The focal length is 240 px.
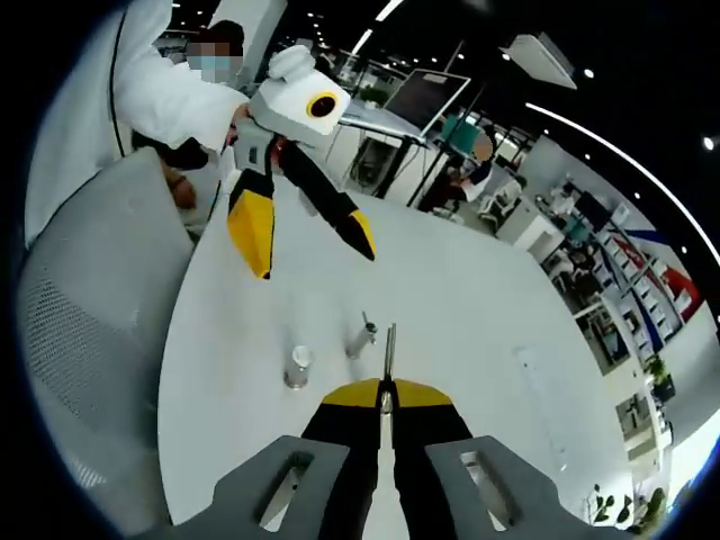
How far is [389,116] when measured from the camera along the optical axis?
2.344 ft

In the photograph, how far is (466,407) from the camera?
281mm

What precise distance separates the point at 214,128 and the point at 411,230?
18.54 inches

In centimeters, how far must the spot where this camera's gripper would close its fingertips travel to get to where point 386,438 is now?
14.7

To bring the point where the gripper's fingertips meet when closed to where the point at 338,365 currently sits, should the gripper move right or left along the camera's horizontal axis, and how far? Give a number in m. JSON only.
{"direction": "left", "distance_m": 0.045}

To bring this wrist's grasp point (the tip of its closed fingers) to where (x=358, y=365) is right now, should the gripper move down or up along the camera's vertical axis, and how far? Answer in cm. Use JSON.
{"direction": "down", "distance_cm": 4.5}

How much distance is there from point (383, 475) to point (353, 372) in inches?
4.98

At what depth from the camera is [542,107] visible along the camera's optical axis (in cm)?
306.5

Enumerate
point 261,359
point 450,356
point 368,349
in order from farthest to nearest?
point 450,356, point 368,349, point 261,359

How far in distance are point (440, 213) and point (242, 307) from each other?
247.4cm

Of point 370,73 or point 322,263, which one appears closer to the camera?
point 322,263

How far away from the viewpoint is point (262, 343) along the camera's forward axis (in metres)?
0.239

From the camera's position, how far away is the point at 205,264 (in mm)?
268

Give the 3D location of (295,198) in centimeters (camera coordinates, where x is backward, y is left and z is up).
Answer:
(-45.8, 16.2, 15.9)

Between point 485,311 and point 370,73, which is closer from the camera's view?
point 485,311

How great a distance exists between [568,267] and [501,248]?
341.5 centimetres

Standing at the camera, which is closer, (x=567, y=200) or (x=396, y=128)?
(x=396, y=128)

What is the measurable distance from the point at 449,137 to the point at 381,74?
3335 mm

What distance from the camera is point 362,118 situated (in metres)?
0.549

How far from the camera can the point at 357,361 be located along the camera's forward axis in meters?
0.274

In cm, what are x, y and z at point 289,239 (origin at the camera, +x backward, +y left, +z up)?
(-37.1, 13.7, 6.0)

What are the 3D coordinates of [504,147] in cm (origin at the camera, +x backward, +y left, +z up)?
(-416.9, -289.4, 283.0)

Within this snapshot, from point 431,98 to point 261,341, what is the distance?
2.493 feet

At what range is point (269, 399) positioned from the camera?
0.654 ft

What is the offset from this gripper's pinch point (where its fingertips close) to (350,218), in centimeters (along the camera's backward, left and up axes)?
(-9.9, 2.6, 11.6)

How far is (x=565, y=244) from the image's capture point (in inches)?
123.61

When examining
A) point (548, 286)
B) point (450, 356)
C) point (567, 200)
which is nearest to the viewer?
point (450, 356)
